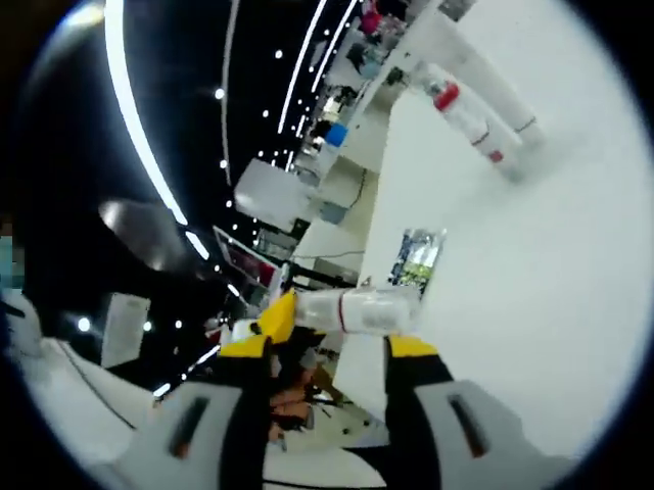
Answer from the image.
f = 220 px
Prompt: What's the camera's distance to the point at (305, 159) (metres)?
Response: 5.091 metres

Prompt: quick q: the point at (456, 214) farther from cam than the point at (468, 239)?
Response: yes

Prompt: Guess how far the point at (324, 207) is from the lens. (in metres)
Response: 4.211 metres

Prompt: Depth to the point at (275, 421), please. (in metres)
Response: 0.174 metres

